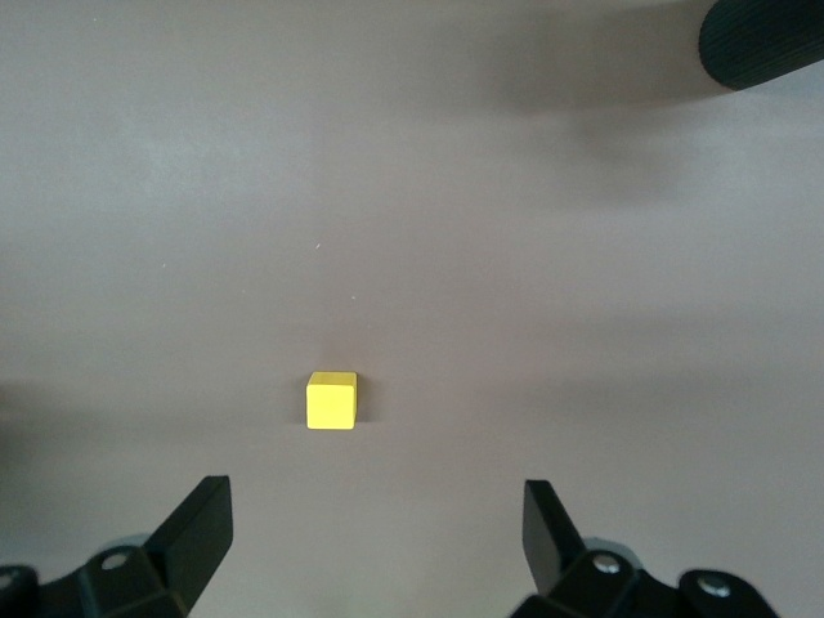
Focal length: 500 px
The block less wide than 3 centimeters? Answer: No
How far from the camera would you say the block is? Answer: 52.6 centimeters
